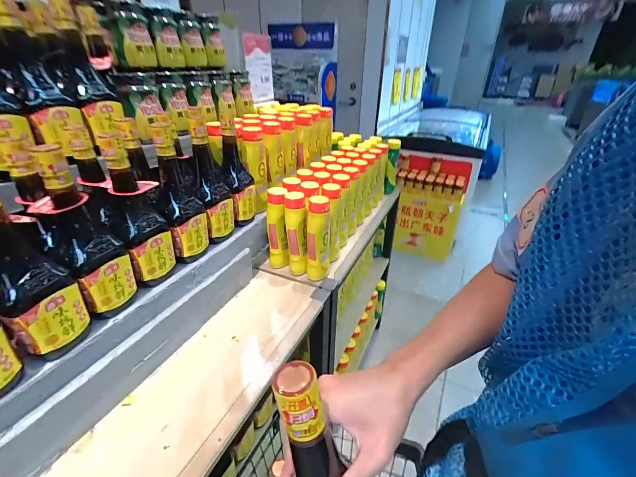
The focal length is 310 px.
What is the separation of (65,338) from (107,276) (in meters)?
0.098

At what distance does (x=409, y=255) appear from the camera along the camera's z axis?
243.9 centimetres

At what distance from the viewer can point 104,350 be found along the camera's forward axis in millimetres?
498

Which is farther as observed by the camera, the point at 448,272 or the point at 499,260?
the point at 448,272

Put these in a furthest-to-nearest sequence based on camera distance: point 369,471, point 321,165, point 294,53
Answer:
point 294,53 → point 321,165 → point 369,471

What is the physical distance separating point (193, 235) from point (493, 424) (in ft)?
1.853

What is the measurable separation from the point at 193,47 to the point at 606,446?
107.7cm

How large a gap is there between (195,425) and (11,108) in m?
0.578

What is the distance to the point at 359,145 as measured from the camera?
125.5 cm

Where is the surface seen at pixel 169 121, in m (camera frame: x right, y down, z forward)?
(-0.311, -0.244, 0.653)

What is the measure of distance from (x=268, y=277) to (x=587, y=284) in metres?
0.709

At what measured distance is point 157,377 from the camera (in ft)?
1.898

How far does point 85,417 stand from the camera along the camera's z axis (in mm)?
487

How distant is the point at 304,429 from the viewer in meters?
0.229

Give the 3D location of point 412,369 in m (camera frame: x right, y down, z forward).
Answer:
(0.096, 0.132, 0.317)

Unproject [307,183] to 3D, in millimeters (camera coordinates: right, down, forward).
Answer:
(-28, -151, 852)

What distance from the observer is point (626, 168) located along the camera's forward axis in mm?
211

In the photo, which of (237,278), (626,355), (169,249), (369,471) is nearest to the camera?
(626,355)

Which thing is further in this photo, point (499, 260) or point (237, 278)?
point (237, 278)

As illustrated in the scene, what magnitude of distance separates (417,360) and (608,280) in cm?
17.6

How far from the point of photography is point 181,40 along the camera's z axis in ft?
2.765

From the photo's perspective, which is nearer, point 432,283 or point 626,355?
point 626,355

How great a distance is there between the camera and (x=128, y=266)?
0.514 meters
